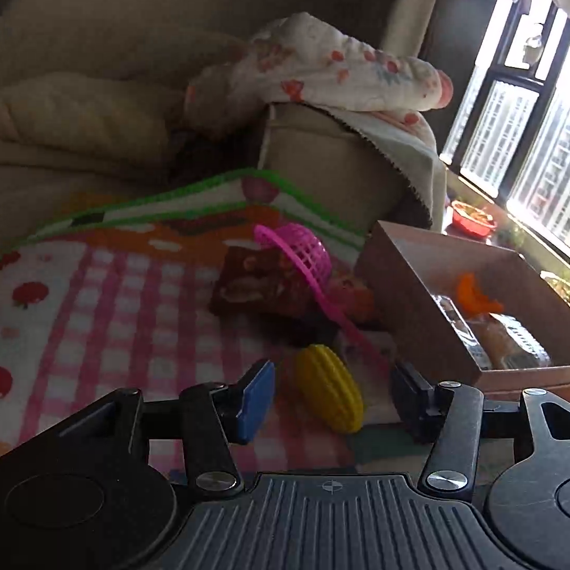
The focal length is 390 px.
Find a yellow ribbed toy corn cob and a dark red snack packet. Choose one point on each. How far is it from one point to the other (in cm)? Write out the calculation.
Yellow ribbed toy corn cob: pixel (330, 388), depth ≈ 23.1 cm
Dark red snack packet: pixel (267, 288), depth ≈ 28.9 cm
Gap across the image ≈ 7.5 cm
Depth gap = 28.9 − 23.1 = 5.8 cm
Straight-line distance = √(gap across the image² + depth gap²) = √(7.5² + 5.8²) = 9.5 cm
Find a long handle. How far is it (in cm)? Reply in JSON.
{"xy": [306, 262], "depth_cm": 29.1}
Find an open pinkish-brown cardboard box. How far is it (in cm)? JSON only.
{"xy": [414, 315], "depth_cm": 28.6}
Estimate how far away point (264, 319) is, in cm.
30.4
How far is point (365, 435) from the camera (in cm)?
23.7
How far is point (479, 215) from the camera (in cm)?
252.0
